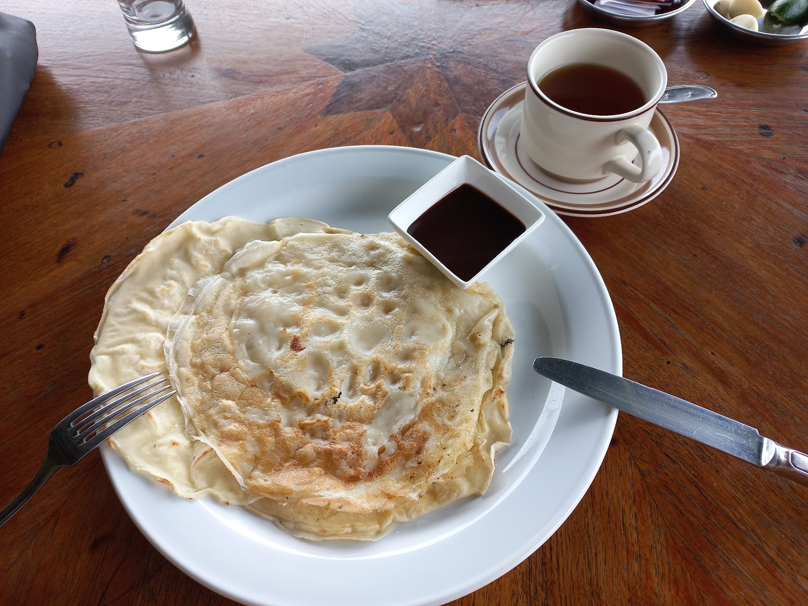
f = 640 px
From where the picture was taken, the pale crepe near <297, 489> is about 33.7 cm away.
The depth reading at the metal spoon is 46.8 cm.
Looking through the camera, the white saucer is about 44.6 cm away.
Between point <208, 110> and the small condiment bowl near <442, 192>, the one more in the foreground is the small condiment bowl near <442, 192>.
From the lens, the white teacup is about 40.4 cm away.
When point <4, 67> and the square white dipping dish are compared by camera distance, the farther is point <4, 67>.
